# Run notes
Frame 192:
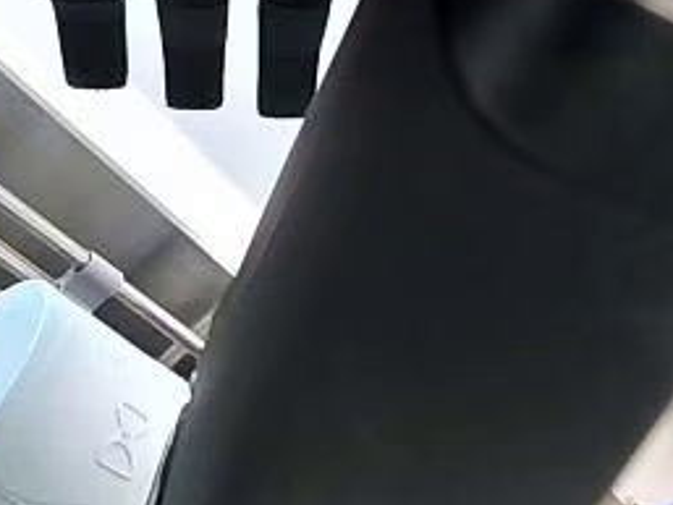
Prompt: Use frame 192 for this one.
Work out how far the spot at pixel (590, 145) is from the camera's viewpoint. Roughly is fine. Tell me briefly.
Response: Roughly 47 mm from the viewpoint.

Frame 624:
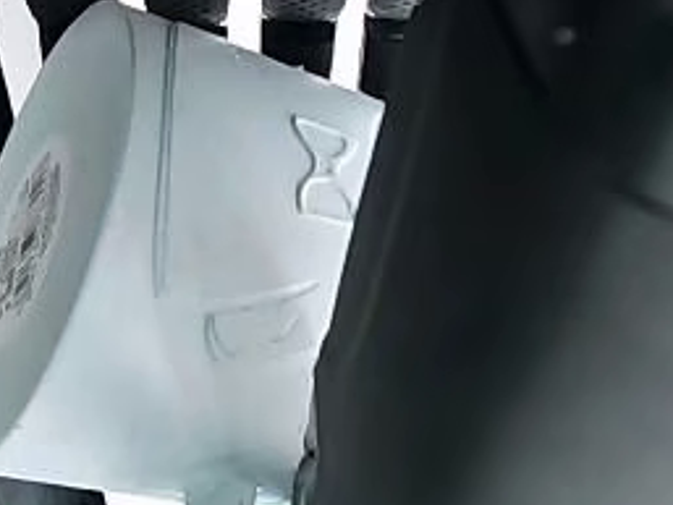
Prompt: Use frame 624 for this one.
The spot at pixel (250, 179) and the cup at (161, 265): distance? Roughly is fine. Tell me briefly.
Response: roughly 15 mm

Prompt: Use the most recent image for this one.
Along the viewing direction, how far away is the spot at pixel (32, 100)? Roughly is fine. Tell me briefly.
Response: Close to 117 mm.

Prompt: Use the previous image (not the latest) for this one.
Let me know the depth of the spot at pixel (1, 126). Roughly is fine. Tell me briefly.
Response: It's about 391 mm away.

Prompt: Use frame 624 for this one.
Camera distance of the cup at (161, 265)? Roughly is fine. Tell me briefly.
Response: Roughly 86 mm.

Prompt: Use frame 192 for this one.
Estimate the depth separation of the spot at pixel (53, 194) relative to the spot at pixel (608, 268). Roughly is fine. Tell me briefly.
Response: The gap is 362 mm.

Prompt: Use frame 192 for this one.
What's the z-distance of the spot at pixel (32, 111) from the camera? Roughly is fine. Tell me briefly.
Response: Roughly 398 mm.

